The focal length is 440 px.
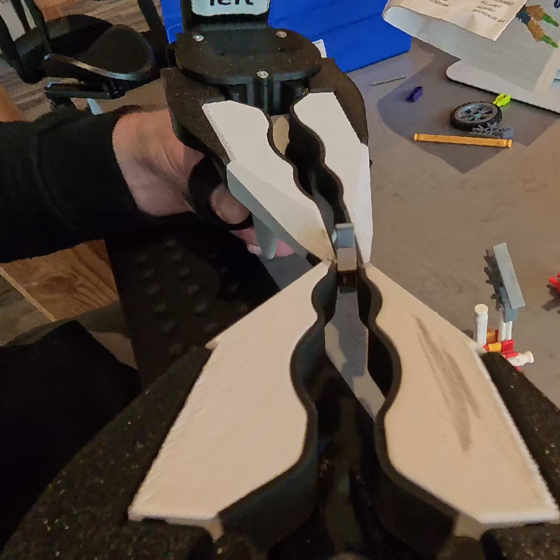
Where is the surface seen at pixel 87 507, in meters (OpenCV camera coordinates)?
(-0.027, 0.034, 0.067)

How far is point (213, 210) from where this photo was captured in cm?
25.2

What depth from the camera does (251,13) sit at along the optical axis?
0.812 ft

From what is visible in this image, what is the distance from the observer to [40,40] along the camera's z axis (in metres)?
2.269

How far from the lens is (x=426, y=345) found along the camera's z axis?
0.302ft

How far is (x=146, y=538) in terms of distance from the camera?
6.2 centimetres

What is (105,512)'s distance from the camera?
66mm

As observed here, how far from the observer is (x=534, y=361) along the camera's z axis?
206 mm

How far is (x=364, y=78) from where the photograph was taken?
0.535 meters

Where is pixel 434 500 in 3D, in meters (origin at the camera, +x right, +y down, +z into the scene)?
(0.024, 0.034, 0.060)

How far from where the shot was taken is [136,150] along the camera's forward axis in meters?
0.314
